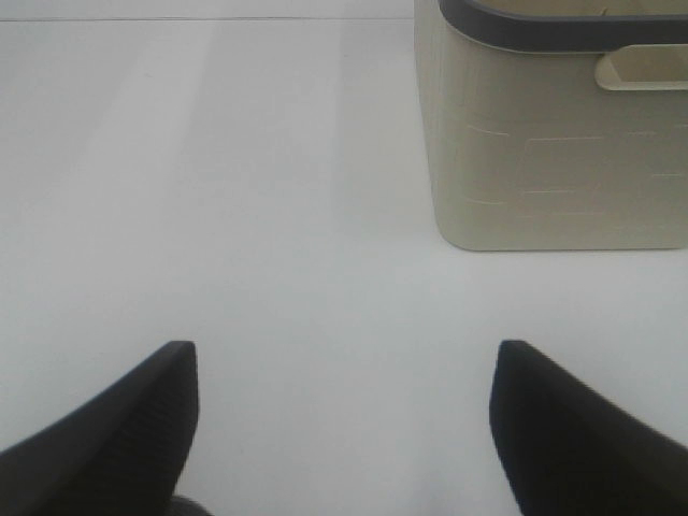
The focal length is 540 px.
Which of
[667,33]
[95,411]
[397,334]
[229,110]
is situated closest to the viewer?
[95,411]

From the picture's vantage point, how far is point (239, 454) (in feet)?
1.005

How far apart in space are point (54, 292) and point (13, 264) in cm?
4.3

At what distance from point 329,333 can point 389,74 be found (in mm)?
290

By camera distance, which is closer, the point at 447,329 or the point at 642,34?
the point at 642,34

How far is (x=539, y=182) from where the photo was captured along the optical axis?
337mm

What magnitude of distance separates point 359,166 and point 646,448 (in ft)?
1.268

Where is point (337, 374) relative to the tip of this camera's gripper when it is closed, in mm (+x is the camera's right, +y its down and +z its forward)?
(-5, 53, 216)

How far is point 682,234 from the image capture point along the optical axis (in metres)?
0.380

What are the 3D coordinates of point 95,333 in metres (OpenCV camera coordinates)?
(-0.162, 0.061, 0.352)

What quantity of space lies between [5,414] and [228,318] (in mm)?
137

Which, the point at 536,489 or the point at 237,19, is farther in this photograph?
the point at 237,19

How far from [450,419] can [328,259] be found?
138 mm

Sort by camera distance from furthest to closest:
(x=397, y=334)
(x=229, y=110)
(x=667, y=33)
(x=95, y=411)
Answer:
(x=229, y=110) → (x=397, y=334) → (x=667, y=33) → (x=95, y=411)

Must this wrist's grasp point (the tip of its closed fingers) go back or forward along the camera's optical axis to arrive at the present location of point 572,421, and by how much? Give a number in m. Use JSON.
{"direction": "back", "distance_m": 0.035}

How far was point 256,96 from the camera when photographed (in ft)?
1.660

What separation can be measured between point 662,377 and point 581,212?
11.4cm

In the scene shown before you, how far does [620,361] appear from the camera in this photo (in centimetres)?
34.4

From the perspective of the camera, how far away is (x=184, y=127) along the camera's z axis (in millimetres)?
477

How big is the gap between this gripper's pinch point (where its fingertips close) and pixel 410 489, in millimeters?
207

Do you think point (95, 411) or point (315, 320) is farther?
point (315, 320)

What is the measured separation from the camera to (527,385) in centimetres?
10.2

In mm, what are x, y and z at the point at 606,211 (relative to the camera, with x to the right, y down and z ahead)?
(174, -19, 359)

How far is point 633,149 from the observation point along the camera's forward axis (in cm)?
31.4

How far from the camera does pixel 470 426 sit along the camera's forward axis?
12.50 inches

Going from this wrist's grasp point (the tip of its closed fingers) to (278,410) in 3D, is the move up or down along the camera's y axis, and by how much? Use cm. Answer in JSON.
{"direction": "down", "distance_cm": 7.1}

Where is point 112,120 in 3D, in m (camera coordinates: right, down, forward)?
(-0.206, -0.105, 0.481)
